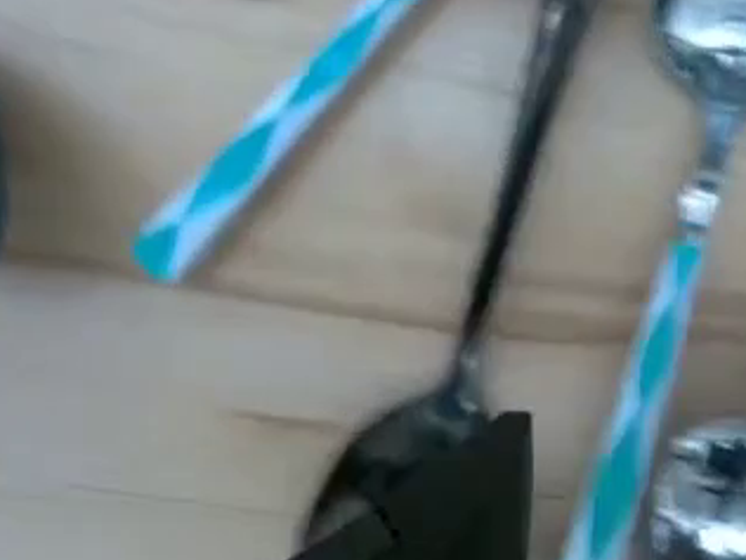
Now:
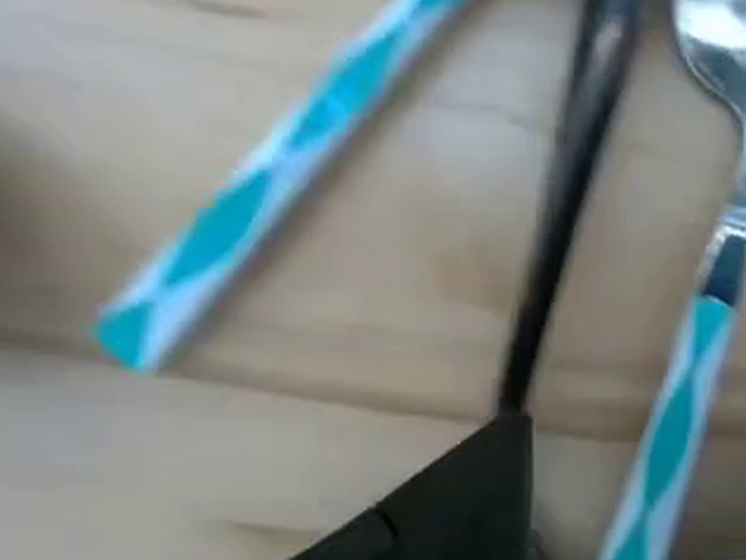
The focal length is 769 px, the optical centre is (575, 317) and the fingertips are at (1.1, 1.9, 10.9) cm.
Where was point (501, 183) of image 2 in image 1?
[463, 136]
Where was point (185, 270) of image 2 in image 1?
[204, 199]
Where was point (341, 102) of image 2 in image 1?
[331, 69]
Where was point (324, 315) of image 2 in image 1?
[320, 240]
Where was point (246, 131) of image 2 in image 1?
[255, 91]
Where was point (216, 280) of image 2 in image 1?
[230, 209]
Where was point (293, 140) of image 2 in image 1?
[292, 99]
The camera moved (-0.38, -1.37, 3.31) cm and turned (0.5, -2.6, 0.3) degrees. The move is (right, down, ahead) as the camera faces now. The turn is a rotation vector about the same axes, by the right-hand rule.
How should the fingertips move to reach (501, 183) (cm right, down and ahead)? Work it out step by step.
Match in image 1: (463, 136)
Lens distortion: small
Corrected for the turn = (463, 136) rotated by (-0.5, 2.6, -0.3) degrees = (498, 145)
Parallax in y = 145 − 183 = -38 px
Pixels from centre = 145 − 317 = -172 px
Depth = (focal length × move down − pixels from centre × move ahead) ÷ parallax = (769 × (-1.37) − (-172) × 3.31) ÷ (-38) = (-1053.53 − (-569.32)) ÷ (-38) = -484.21 ÷ (-38) = 12.7 cm
Right of the camera = (x − centre x) × depth ÷ focal length = (501 − 575) × 12.7 ÷ 769 = -1.2 cm
Down from the camera = (y − centre y) × depth ÷ focal length = (183 − 317) × 12.7 ÷ 769 = -2.2 cm
From the fingertips = (right, down, depth) − fingertips = (-1.2, -2.2, 12.7) − (1.1, 1.9, 10.9) = (-2.3, -4.1, 1.8) cm
Would closing now pinch that exact spot? no
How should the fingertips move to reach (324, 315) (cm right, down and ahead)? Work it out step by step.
Match in image 1: (320, 240)
Lens distortion: small
Corrected for the turn = (320, 240) rotated by (-0.5, 2.6, -0.3) degrees = (358, 249)
Parallax in y = 249 − 315 = -66 px
Pixels from centre = 249 − 317 = -68 px
Depth = (focal length × move down − pixels from centre × move ahead) ÷ parallax = (769 × (-1.37) − (-68) × 3.31) ÷ (-66) = (-1053.53 − (-225.08)) ÷ (-66) = -828.45 ÷ (-66) = 12.6 cm
Right of the camera = (x − centre x) × depth ÷ focal length = (324 − 575) × 12.6 ÷ 769 = -4.1 cm
Down from the camera = (y − centre y) × depth ÷ focal length = (315 − 317) × 12.6 ÷ 769 = 0.0 cm
From the fingertips = (right, down, depth) − fingertips = (-4.1, 0.0, 12.6) − (1.1, 1.9, 10.9) = (-5.2, -1.9, 1.7) cm
Would closing now pinch that exact spot? no
